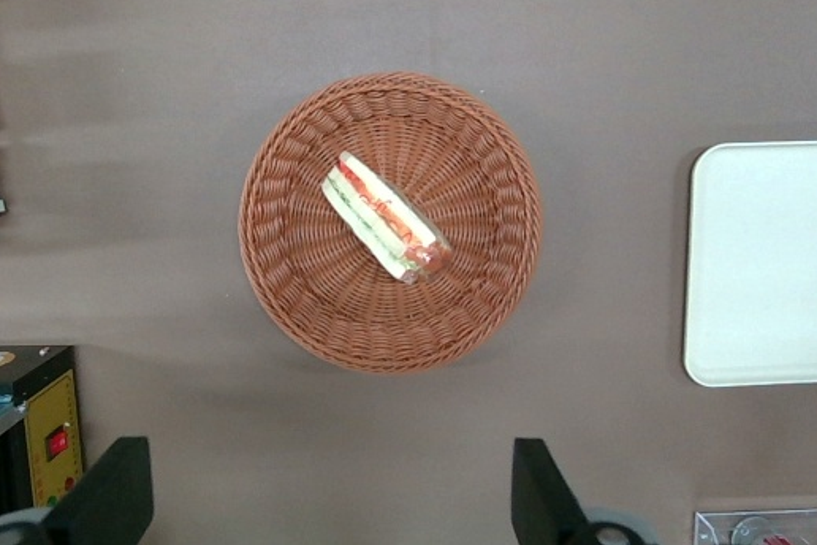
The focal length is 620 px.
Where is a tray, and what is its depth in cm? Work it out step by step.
Position in the image: (790, 257)
Endpoints: (783, 143), (783, 384)
Size in the image = 384 - 143 = 241 px
Actual size ≈ 25.5 cm
Distance from the camera = focal length × actual size / size in the image = 620 × 25.5 / 241 = 65.6 cm
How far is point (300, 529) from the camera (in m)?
0.67
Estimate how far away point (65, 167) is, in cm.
60.7
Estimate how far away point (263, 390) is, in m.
0.65
